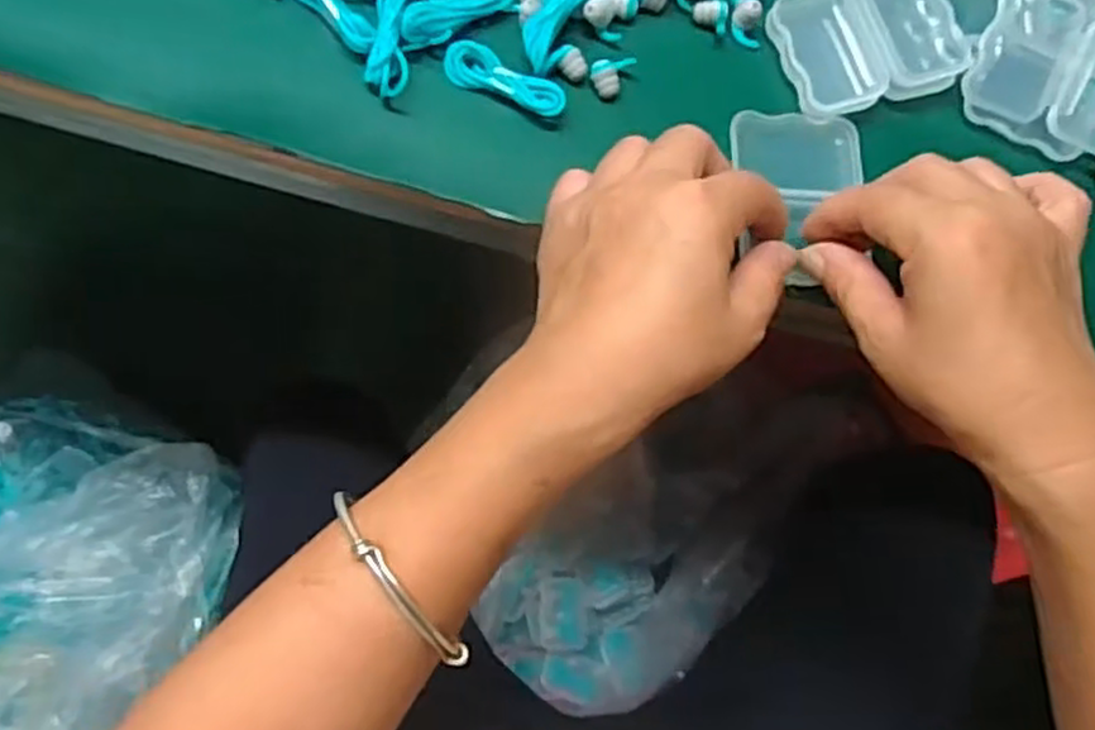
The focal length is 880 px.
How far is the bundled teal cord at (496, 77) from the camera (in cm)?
36.0
